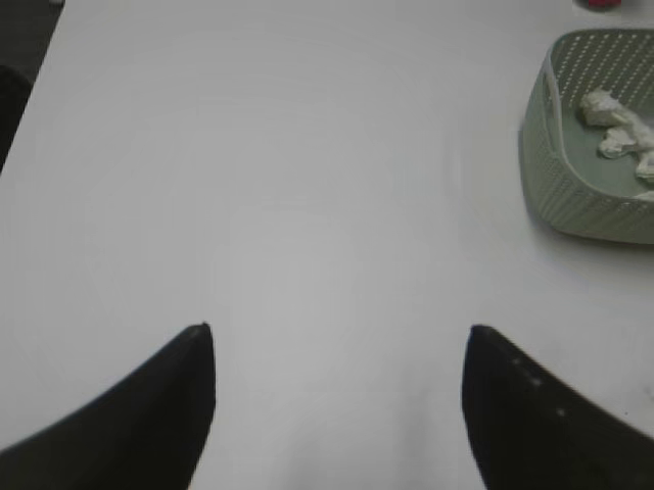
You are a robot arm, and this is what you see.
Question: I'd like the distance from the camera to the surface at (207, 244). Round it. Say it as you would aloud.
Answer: forty-one centimetres

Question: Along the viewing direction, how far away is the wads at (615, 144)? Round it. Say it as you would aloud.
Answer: forty-four centimetres

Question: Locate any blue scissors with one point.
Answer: not visible

